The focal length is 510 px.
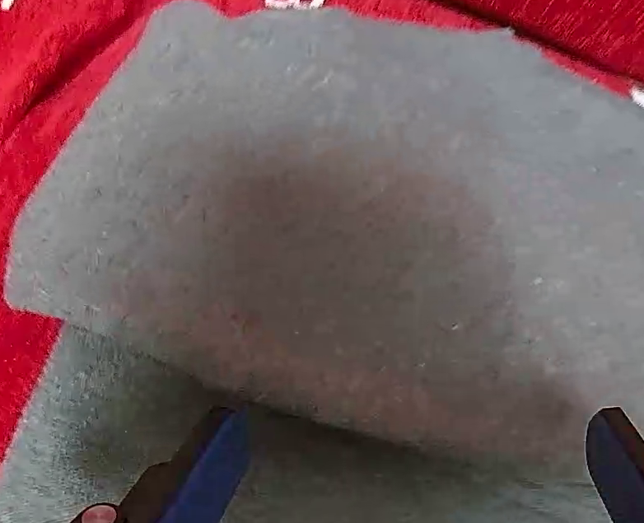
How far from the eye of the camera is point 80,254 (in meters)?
0.150

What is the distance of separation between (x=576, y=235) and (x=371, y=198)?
84mm

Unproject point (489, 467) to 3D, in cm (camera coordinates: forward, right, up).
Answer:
(14.0, 4.9, -6.3)

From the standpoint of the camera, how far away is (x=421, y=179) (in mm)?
183

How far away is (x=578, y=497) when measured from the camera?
0.137 metres

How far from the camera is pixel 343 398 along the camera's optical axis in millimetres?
141

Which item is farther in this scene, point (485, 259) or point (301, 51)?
point (301, 51)

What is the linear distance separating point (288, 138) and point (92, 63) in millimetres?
144

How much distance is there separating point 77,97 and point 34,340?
0.128 m

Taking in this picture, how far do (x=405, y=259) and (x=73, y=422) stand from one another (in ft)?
0.386

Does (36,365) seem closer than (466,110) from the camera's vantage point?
Yes

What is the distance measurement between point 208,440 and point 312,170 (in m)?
0.106

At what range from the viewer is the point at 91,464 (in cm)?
13.0

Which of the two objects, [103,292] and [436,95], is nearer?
[103,292]

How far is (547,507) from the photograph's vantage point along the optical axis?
13.6cm

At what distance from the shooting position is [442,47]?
0.765 feet

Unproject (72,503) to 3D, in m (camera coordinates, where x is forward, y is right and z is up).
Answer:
(0.125, -0.077, -0.069)

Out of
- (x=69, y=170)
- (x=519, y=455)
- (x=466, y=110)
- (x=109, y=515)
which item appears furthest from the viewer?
(x=466, y=110)

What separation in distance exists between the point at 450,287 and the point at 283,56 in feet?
0.401

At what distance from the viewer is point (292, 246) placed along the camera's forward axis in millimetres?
162

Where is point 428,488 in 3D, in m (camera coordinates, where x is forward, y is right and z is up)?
(0.138, 0.030, -0.068)

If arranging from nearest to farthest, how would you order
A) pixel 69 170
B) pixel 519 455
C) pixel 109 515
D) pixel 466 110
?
1. pixel 109 515
2. pixel 519 455
3. pixel 69 170
4. pixel 466 110

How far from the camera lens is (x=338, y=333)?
150 millimetres
